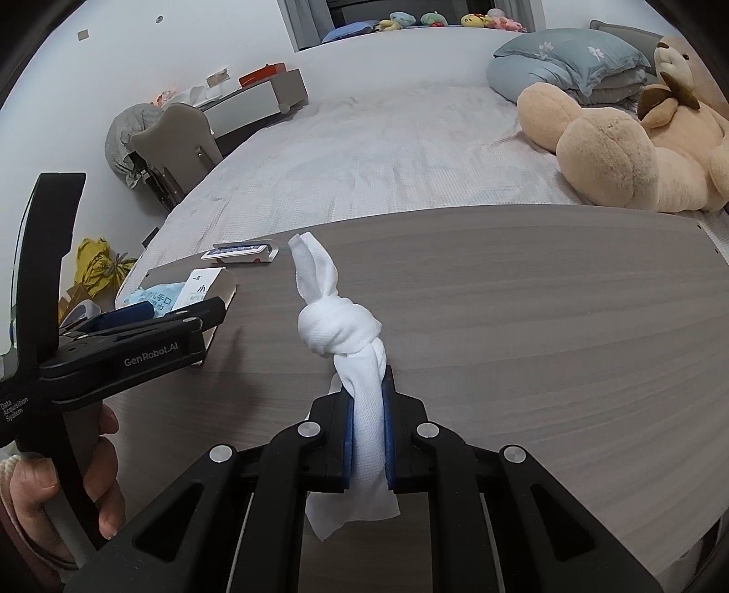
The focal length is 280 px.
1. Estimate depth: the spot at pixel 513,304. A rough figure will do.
157 mm
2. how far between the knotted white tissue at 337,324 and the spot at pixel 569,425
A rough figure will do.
127 mm
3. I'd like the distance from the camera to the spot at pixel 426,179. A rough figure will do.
453 mm
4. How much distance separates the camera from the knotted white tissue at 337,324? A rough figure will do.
113 mm
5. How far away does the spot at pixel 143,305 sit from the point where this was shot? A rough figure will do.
179 mm
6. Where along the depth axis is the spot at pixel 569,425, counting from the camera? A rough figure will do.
106 mm
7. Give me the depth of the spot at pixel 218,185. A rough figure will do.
718 mm
